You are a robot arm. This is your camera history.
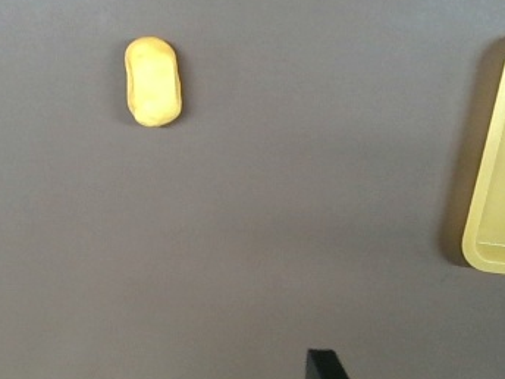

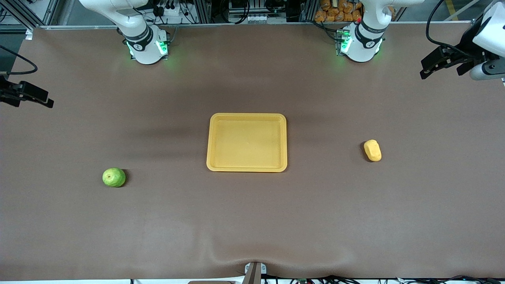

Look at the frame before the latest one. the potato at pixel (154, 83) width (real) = 0.058 m
